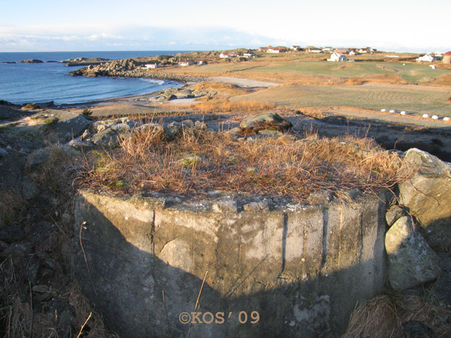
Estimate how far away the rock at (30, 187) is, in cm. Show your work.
Edges: (28, 176), (28, 200)
Physical size ≈ 36.4 cm
Apparent size = 200 - 176 = 24 px
Focal length ≈ 310 px
Depth = focal length * physical size / apparent size = 310 * 36.4 / 24 = 470.2 cm
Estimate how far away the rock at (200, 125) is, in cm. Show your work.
Edges: (193, 124), (207, 127)
Physical size ≈ 30.3 cm
Apparent size = sqrt((207 - 193)^2 + (127 - 124)^2) = 14 px
Depth = focal length * physical size / apparent size = 310 * 30.3 / 14 = 670.9 cm
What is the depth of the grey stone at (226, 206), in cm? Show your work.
Edges: (211, 207), (237, 206)
Physical size ≈ 28.2 cm
Apparent size = sqrt((237 - 211)^2 + (207 - 206)^2) = 26 px
Depth = focal length * physical size / apparent size = 310 * 28.2 / 26 = 336.2 cm
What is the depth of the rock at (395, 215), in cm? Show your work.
Edges: (386, 223), (404, 209)
Physical size ≈ 30.5 cm
Apparent size = sqrt((404 - 386)^2 + (223 - 209)^2) = 23 px
Depth = focal length * physical size / apparent size = 310 * 30.5 / 23 = 411.1 cm
